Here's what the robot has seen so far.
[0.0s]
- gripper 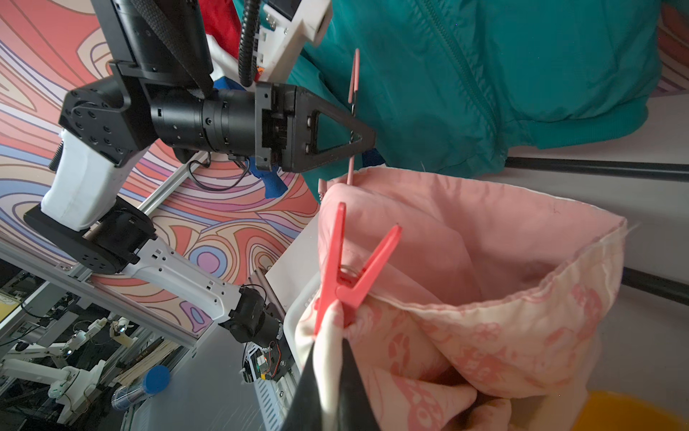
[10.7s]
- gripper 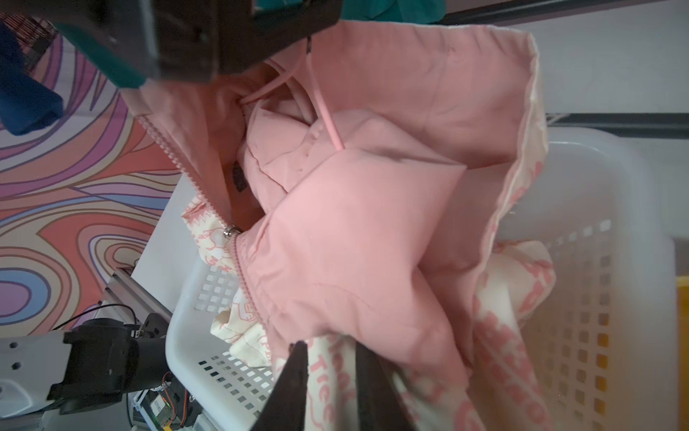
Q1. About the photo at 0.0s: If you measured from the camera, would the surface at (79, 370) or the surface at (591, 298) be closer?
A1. The surface at (591, 298)

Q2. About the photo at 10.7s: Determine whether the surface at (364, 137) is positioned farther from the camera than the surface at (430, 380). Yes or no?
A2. Yes

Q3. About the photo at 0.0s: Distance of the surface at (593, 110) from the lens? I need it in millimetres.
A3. Around 268 mm

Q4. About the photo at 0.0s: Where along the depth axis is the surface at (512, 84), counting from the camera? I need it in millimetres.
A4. Around 303 mm

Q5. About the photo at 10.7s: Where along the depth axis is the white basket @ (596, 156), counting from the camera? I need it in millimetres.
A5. Around 153 mm

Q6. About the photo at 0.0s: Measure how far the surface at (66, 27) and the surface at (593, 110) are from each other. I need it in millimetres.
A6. Around 941 mm

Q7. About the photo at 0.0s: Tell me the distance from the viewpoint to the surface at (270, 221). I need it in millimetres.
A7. Around 841 mm

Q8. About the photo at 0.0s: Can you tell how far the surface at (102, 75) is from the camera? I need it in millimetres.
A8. Around 563 mm

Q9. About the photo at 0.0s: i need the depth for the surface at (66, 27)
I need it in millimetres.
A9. Around 520 mm

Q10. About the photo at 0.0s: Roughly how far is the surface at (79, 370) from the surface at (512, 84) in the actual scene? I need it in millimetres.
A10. Around 1533 mm

